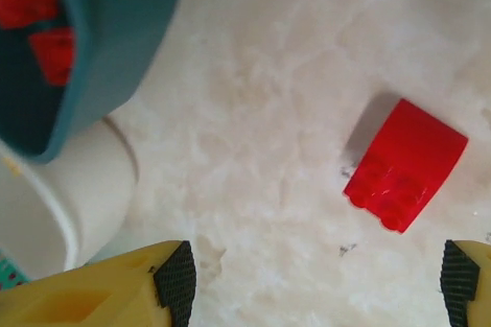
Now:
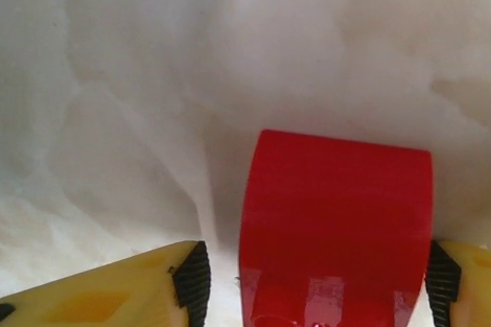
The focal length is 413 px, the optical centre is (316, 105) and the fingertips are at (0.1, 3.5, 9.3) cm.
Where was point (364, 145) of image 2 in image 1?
[441, 122]
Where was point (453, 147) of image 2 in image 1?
[479, 141]
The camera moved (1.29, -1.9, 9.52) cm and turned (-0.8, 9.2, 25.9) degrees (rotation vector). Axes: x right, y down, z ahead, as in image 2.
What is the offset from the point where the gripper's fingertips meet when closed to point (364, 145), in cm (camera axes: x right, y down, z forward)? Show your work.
Same point in image 1: (441, 122)
Lens distortion: small
With the camera's turn undone = (441, 122) rotated by (0.8, -9.2, -25.9) degrees = (367, 76)
Parallax in y = 76 − 145 = -69 px
Pixels from centre = 76 − 105 = -29 px
Depth = (focal length × move down − pixels from centre × move ahead) / parallax = (413 × (-1.9) − (-29) × 9.52) / (-69) = (-784.7 − (-276.08)) / (-69) = -508.62 / (-69) = 7.4 cm
Right of the camera = (x − centre x) × depth / focal length = (364 − 316) × 7.4 / 413 = 0.9 cm
Down from the camera = (y − centre y) × depth / focal length = (145 − 105) × 7.4 / 413 = 0.7 cm
From the fingertips = (right, down, depth) − fingertips = (0.9, 0.7, 7.4) − (0.1, 3.5, 9.3) = (0.8, -2.8, -1.9) cm
If I closed now, would that point be between the fingertips? no
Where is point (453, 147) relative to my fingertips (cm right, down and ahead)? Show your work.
Same point in image 1: (479, 141)
Lens distortion: small
With the camera's turn undone = (479, 141) rotated by (0.8, -9.2, -25.9) degrees = (407, 77)
Parallax in y = 77 − 147 = -70 px
Pixels from centre = 77 − 105 = -28 px
Depth = (focal length × move down − pixels from centre × move ahead) / parallax = (413 × (-1.9) − (-28) × 9.52) / (-70) = (-784.7 − (-266.56)) / (-70) = -518.14 / (-70) = 7.4 cm
Right of the camera = (x − centre x) × depth / focal length = (453 − 316) × 7.4 / 413 = 2.5 cm
Down from the camera = (y − centre y) × depth / focal length = (147 − 105) × 7.4 / 413 = 0.8 cm
From the fingertips = (right, down, depth) − fingertips = (2.5, 0.8, 7.4) − (0.1, 3.5, 9.3) = (2.4, -2.7, -1.9) cm
If I closed now, would that point be between the fingertips? no
